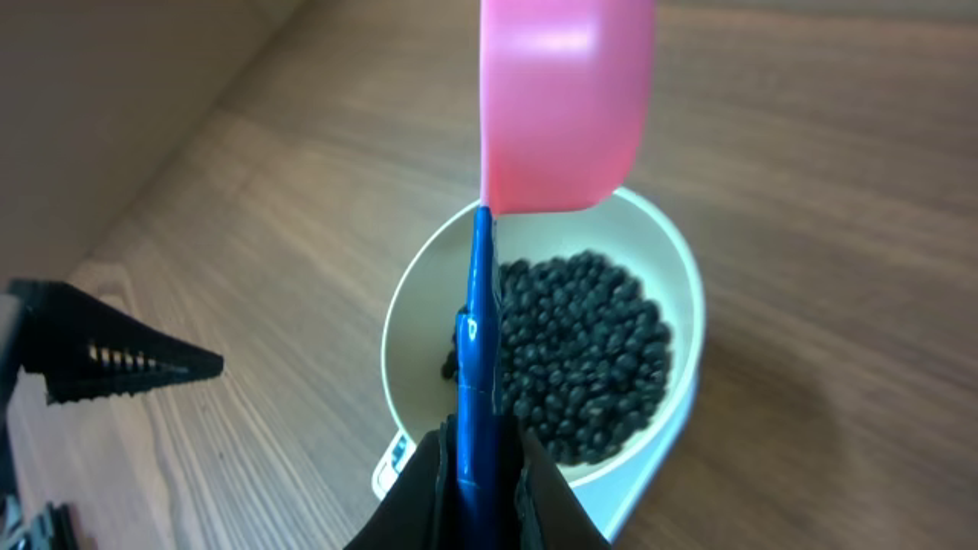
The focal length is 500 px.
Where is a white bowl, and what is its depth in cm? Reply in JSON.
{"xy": [627, 229], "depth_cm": 27.0}
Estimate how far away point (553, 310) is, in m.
0.30
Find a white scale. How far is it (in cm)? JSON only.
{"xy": [608, 497], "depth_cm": 26.7}
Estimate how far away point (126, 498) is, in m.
0.47
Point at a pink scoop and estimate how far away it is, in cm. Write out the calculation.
Position in the image: (566, 46)
Edges: (482, 108), (647, 108)
Size in pixels = 647 − 482 = 165 px
Physical size ≈ 3.8 cm
Depth = focal length × physical size / size in pixels = 500 × 3.8 / 165 = 11.5 cm
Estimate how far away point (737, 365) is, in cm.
28.9
